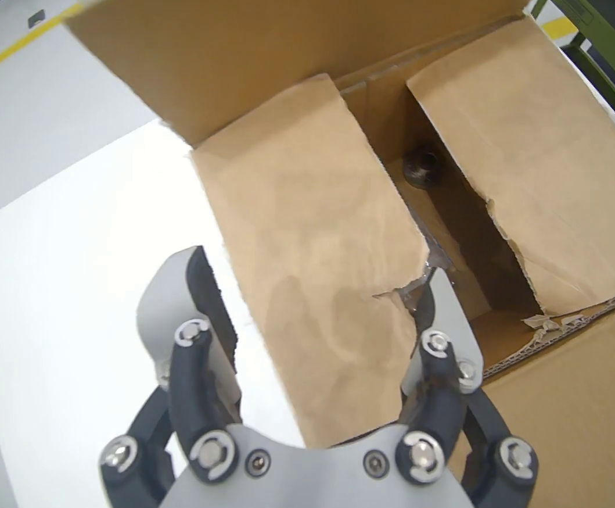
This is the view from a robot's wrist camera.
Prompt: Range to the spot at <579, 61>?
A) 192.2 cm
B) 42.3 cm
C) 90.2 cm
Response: C

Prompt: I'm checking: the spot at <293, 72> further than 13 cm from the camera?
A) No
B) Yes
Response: B

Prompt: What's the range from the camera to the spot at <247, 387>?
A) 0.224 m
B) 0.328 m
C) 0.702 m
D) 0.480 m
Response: B

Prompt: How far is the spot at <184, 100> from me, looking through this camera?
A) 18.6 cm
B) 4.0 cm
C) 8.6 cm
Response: A

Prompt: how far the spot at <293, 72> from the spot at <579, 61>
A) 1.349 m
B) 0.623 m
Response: A

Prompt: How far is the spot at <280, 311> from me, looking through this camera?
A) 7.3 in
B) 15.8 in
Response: A

